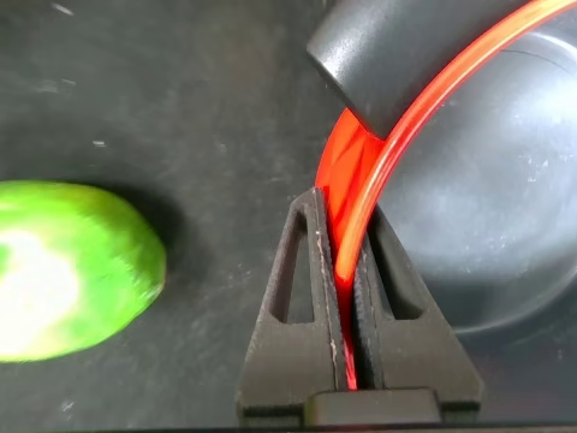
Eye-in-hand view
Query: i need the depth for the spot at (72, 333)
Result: 13.4 centimeters
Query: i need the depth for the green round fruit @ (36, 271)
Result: 12.3 centimeters
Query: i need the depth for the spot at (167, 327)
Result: 19.3 centimeters
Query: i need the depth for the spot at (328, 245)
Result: 9.6 centimeters
